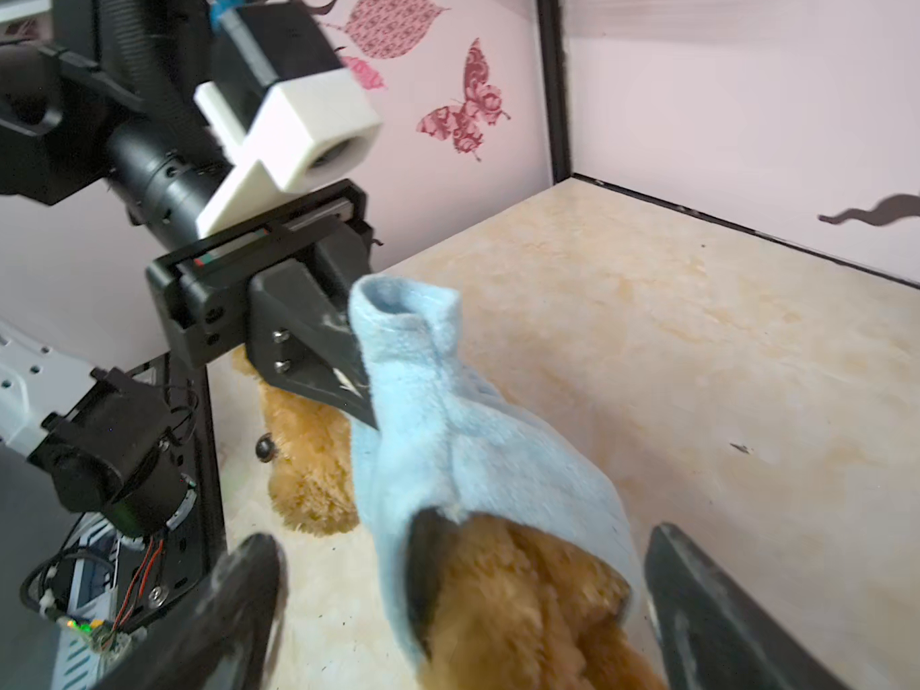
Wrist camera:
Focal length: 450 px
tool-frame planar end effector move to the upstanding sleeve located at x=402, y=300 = left: 18 millimetres, up: 13 millimetres
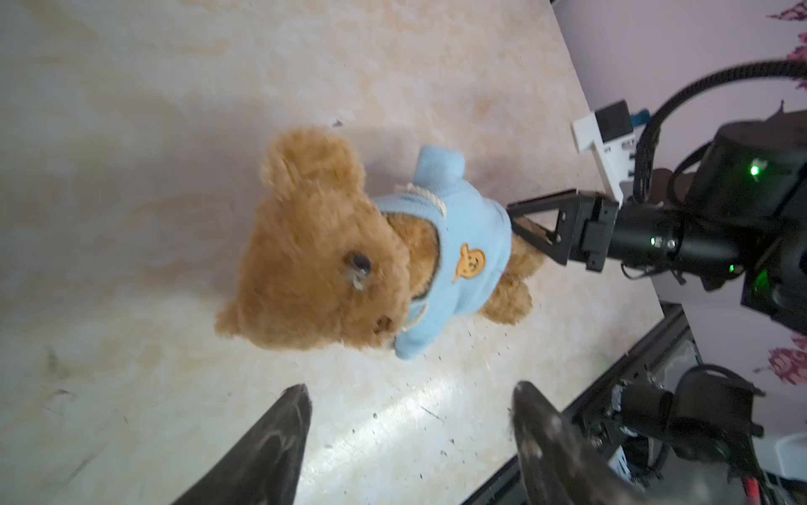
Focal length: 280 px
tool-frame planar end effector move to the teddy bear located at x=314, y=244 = left: 47 millimetres, up: 20 millimetres
